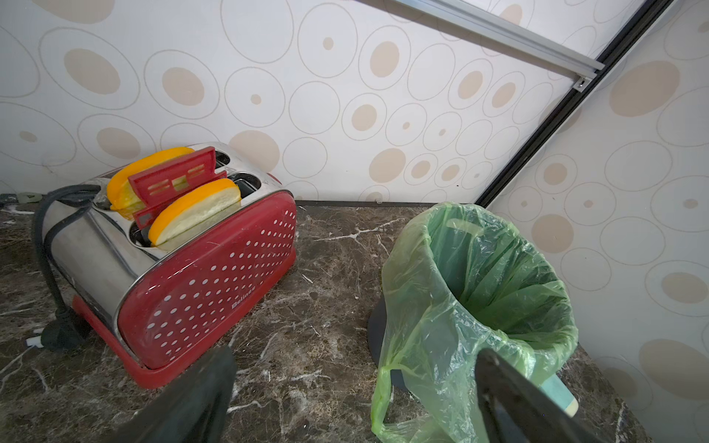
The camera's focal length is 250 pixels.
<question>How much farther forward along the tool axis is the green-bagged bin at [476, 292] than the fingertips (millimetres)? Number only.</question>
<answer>248</answer>
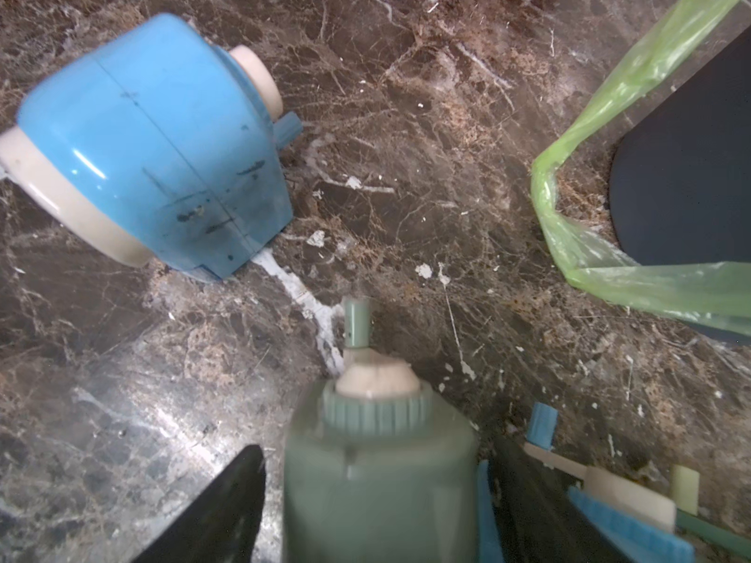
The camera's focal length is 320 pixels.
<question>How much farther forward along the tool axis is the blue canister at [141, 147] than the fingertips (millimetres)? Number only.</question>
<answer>33</answer>
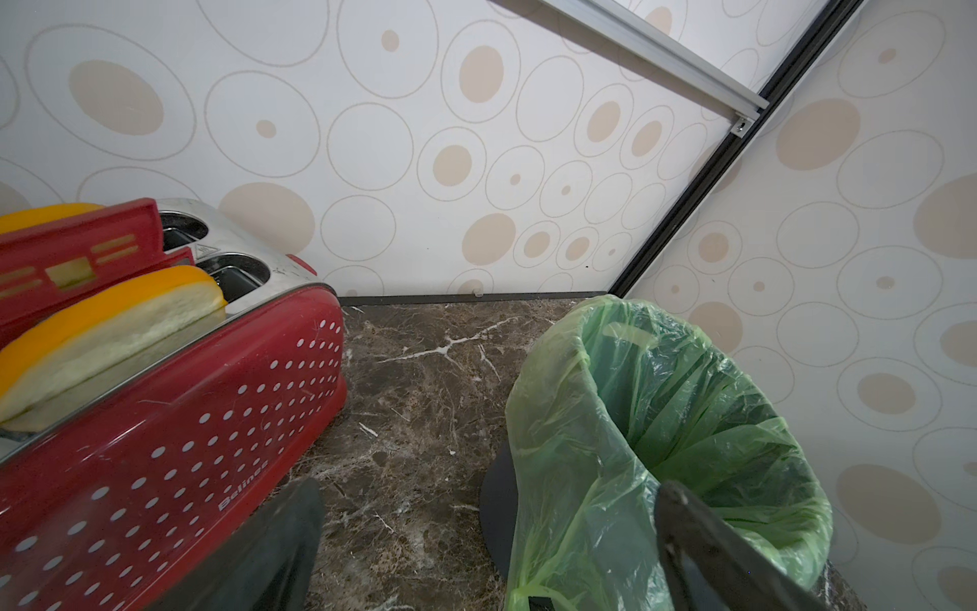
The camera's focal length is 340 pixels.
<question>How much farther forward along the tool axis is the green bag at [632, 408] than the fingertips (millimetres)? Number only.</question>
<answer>219</answer>
